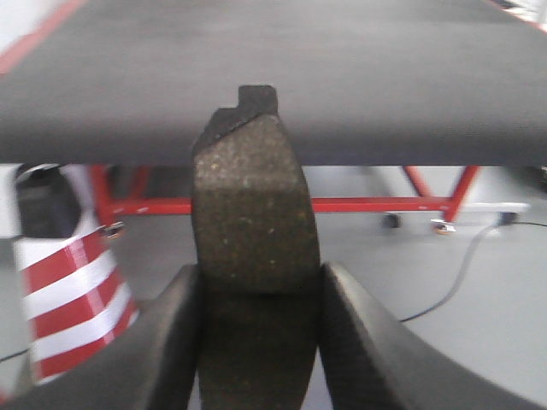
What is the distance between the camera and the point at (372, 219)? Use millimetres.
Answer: Estimated at 1733 millimetres.
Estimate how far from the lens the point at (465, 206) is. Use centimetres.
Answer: That's 174.9 centimetres.
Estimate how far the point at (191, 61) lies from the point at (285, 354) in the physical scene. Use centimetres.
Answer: 80.3 centimetres
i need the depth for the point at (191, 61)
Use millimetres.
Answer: I'd say 848 millimetres.
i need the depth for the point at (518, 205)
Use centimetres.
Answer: The point at (518, 205) sits about 174.9 centimetres away.
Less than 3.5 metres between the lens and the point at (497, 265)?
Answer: yep
